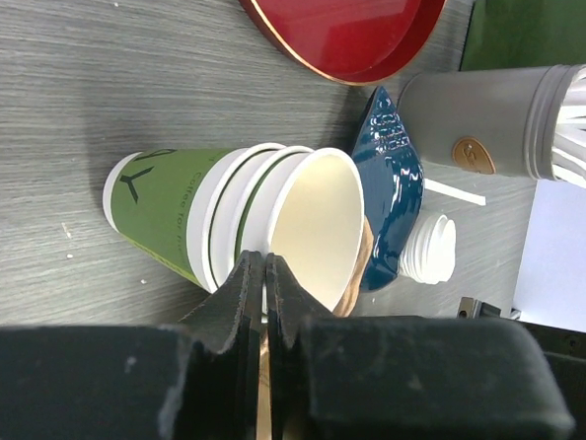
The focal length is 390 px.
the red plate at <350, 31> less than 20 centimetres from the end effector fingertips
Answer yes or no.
no
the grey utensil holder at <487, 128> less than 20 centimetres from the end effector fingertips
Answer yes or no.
no
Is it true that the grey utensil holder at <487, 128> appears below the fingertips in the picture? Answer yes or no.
no
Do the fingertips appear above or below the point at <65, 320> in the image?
above
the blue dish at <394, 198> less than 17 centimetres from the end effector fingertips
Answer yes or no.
no
